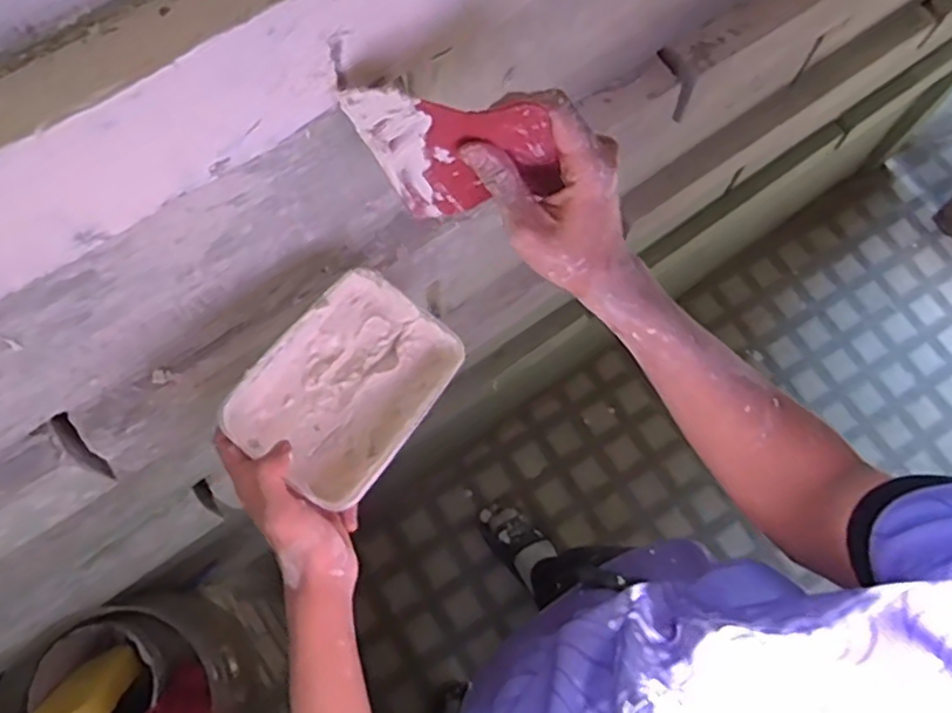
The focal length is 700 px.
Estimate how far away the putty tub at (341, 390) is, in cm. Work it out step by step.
Edge pixels: (429, 312), (293, 489)
True size: about 16.7 cm
Size in the image = sqrt((429 - 293)^2 + (489 - 312)^2) = 223 px
Distance from the camera = focal length * true size / size in the image = 700 * 16.7 / 223 = 52.4 cm
